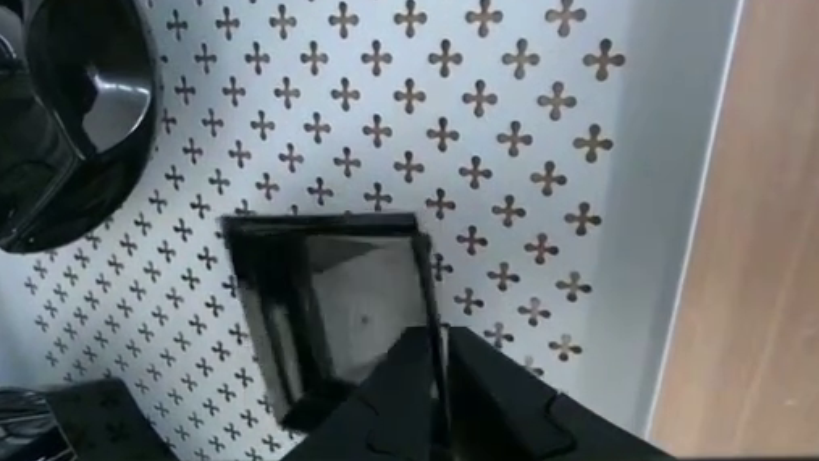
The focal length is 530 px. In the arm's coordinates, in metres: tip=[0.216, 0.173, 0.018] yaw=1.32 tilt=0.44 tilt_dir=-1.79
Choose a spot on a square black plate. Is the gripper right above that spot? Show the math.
Square black plate: pixel (328, 309)
Spot straight below the gripper: (483, 308)
Offset right in the image ≈ -0.041 m
Offset up in the image ≈ -0.006 m
Image right, in the arm's axes = (cos(yaw), sin(yaw)) = (cos(1.32), sin(1.32)) = (0.248, 0.969)
Image up, in the arm's axes = (-sin(yaw), cos(yaw)) = (-0.969, 0.248)
Move = offset right * image right + offset up * image up = -0.041 * (0.248, 0.969) + (-0.006) * (-0.969, 0.248) = (-0.004, -0.041) m
Target = tip + move = (0.216, 0.173) + (-0.004, -0.041) = (0.212, 0.132) m
Distance to move = sqrt((-0.004)^2 + (-0.041)^2) = 0.041 m
Lined up (within 0.02 m)? 0.041 >= 0.02, so no
